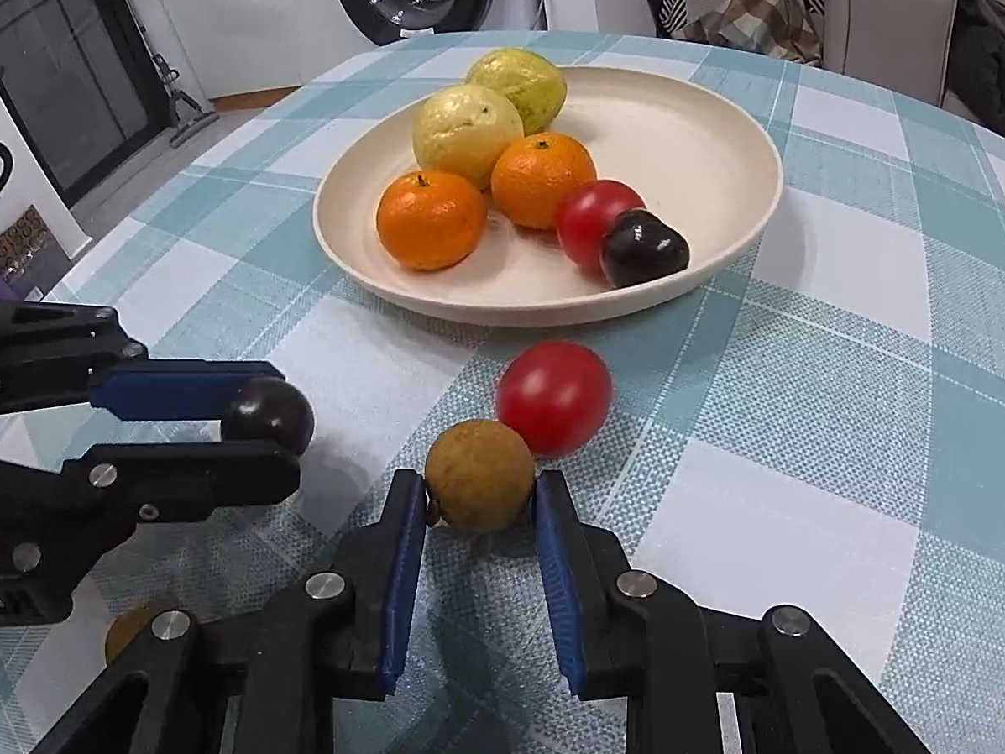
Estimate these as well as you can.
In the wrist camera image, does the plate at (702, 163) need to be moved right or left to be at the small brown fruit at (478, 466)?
left

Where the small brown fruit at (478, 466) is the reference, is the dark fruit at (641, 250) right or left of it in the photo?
right

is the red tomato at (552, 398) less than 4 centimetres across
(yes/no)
yes

